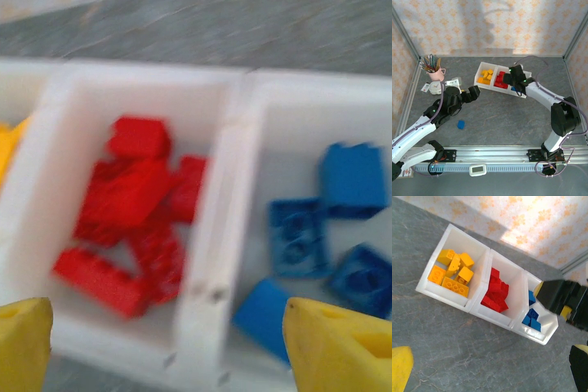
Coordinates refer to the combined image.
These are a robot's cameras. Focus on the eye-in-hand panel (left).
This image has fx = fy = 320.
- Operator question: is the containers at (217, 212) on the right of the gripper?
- yes
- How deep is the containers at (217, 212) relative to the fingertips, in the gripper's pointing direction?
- The forward distance from the fingertips along the approach axis to the containers at (217, 212) is 6.9 cm.
